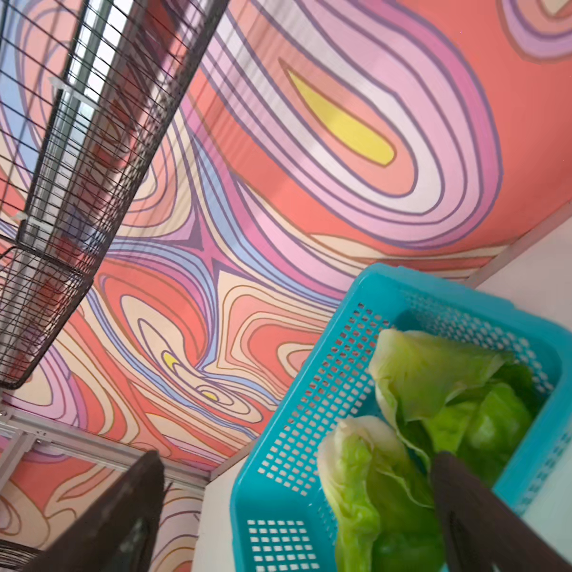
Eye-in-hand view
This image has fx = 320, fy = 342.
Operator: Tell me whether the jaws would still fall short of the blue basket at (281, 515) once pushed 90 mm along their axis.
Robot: yep
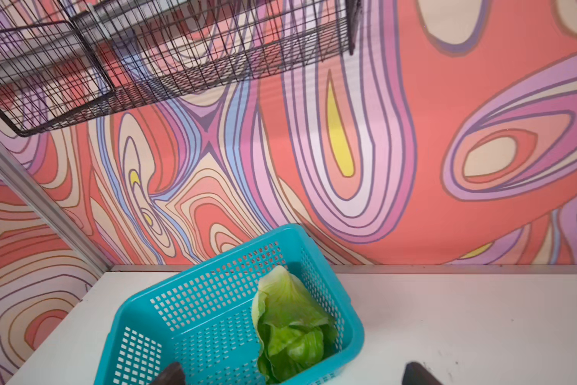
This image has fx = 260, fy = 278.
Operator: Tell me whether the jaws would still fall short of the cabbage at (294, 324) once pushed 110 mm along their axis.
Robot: yep
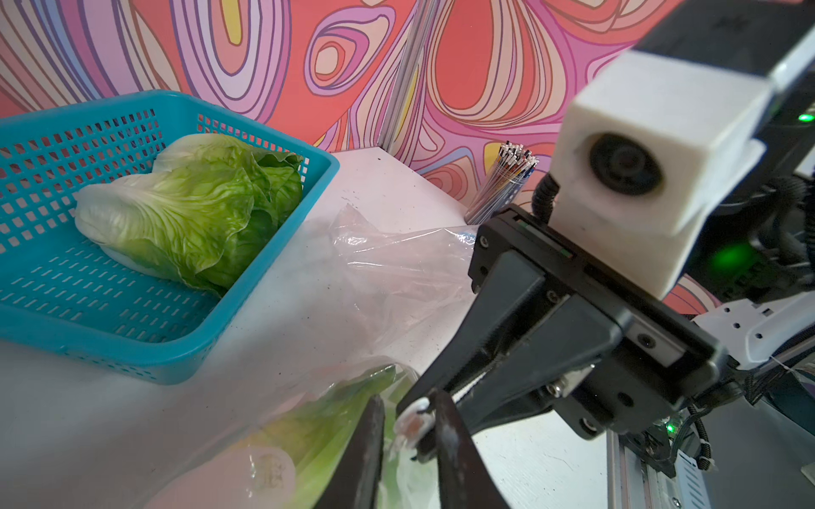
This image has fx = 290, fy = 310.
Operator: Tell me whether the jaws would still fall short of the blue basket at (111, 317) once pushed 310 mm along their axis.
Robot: nope
